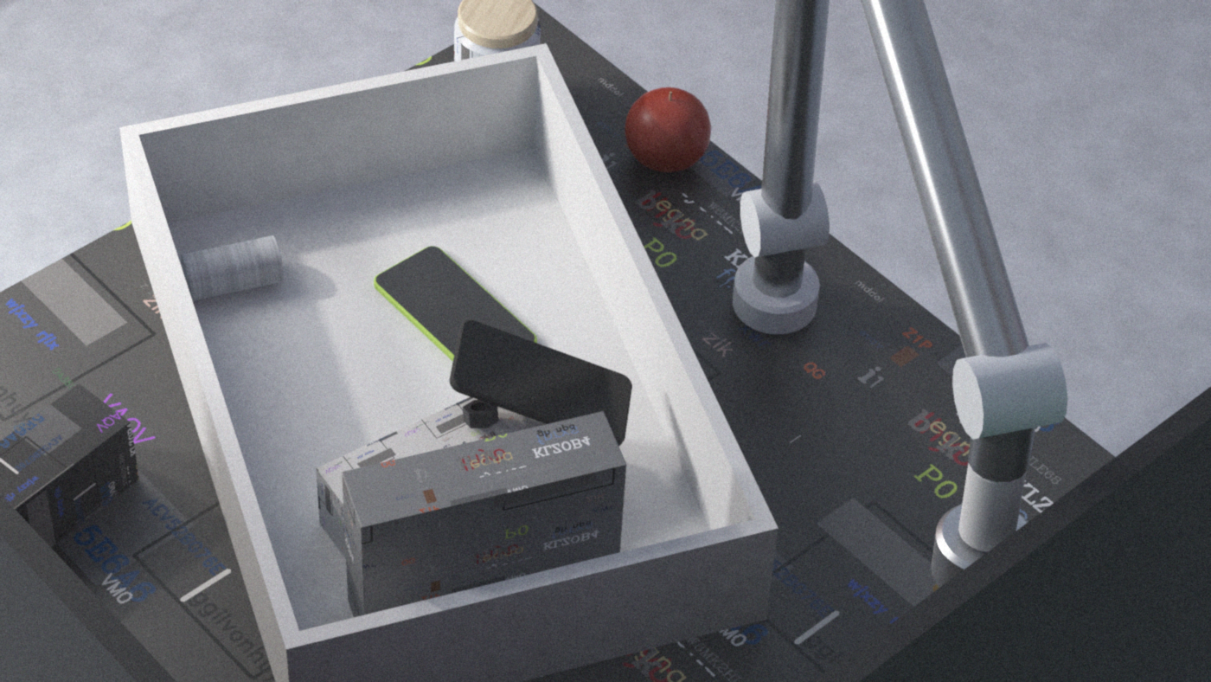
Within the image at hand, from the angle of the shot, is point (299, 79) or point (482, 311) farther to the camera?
point (299, 79)

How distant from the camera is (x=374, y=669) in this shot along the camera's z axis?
2.175 m

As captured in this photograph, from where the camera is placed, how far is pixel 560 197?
261.3 centimetres

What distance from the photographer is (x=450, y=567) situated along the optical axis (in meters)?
2.211

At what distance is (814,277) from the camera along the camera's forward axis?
2.520 metres

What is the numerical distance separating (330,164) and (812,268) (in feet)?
1.503

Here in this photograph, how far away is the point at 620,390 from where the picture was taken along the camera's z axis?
2373 millimetres

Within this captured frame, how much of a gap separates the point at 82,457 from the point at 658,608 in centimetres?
49.0

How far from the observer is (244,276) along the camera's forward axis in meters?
2.501

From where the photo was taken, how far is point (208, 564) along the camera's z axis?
7.614ft

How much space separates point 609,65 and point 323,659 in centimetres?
82.9

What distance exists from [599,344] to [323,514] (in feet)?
1.047

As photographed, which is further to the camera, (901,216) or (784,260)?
(901,216)

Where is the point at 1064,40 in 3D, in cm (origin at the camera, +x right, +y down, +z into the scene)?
(61.9, -40.6, 377.3)

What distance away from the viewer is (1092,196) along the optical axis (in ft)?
11.713

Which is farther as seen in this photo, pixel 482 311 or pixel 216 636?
pixel 482 311

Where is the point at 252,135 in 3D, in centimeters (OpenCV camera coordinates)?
(-32.1, -18.6, 253.7)
